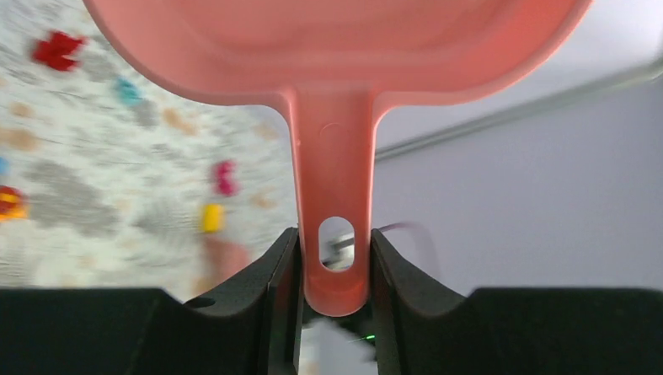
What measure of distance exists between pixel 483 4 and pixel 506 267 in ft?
2.718

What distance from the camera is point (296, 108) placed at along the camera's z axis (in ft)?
0.362

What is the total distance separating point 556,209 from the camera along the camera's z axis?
81.7 cm

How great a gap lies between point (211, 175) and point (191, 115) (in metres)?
0.123

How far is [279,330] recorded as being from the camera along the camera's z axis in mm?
79

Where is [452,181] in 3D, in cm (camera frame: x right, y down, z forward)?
(32.5, -1.6, 96.2)

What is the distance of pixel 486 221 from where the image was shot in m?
0.881

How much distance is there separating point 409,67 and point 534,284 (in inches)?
32.56

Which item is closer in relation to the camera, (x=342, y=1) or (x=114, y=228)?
(x=342, y=1)

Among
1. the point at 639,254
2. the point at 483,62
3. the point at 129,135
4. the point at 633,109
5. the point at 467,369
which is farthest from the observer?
the point at 633,109

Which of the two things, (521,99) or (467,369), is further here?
(521,99)

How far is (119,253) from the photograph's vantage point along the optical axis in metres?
0.510

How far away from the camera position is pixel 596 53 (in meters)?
0.820

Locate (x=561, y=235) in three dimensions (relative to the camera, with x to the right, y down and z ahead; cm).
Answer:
(51.6, 10.8, 79.2)

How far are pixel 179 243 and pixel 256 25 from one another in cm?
55.8

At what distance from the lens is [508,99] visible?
36.96 inches

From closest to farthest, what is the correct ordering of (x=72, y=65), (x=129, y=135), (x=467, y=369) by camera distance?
1. (x=467, y=369)
2. (x=72, y=65)
3. (x=129, y=135)

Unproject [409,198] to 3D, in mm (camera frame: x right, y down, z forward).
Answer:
(216, 30, 1003)

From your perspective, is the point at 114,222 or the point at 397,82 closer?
the point at 397,82

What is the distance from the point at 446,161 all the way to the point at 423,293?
971mm

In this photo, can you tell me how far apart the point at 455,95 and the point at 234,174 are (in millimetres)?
716

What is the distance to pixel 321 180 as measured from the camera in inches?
4.67

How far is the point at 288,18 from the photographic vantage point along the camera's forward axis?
0.378 ft
